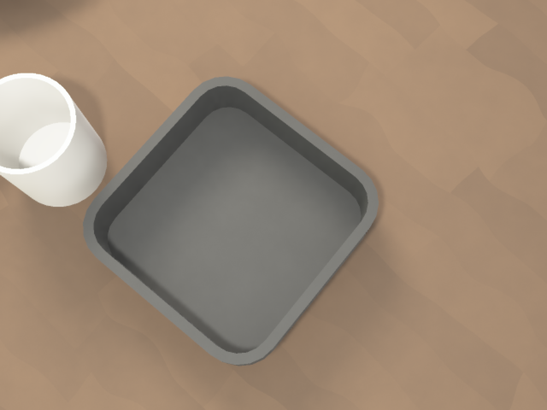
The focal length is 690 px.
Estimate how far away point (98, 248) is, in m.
0.458
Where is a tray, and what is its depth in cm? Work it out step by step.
Pixel: (232, 219)
Edges: (156, 308), (303, 125)
Size in pixels = sqrt((303 - 156)**2 + (308 - 125)**2) = 235 px
Physical size ~ 15.9 cm
Distance = focal length * physical size / size in pixels = 690 * 15.9 / 235 = 46.7 cm
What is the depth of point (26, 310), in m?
0.491
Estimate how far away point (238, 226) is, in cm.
50.2
